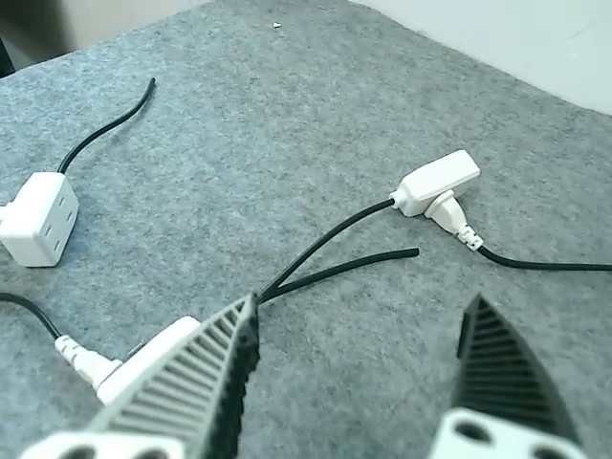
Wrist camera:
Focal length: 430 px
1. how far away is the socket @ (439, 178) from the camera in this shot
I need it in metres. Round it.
0.26
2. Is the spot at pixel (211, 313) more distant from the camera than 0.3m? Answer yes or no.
no
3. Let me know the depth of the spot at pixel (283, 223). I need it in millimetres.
266
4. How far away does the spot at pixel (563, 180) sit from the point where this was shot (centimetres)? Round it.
31
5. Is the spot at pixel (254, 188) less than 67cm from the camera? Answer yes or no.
yes
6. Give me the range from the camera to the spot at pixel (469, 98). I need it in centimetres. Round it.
36
